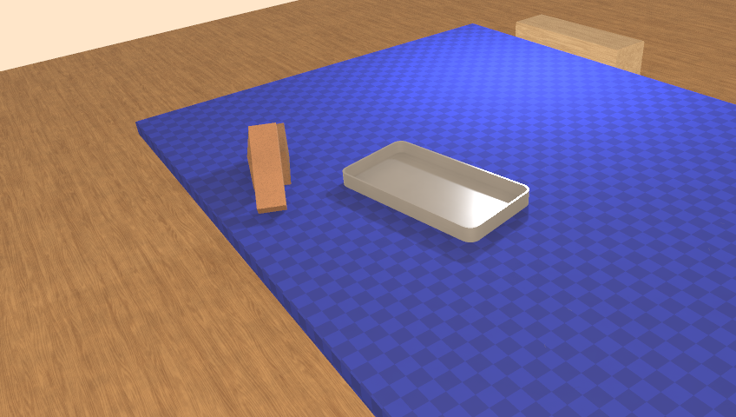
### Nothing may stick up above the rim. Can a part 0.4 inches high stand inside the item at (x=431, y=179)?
Yes

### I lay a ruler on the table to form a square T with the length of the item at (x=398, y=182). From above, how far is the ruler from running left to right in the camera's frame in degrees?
41

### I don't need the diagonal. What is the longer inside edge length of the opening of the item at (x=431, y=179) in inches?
10.2

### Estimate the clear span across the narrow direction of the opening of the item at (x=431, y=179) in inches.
5.2

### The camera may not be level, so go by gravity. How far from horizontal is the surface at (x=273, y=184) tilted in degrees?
38

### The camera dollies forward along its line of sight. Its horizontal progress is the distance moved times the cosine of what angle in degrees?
32

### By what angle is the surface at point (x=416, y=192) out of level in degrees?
0

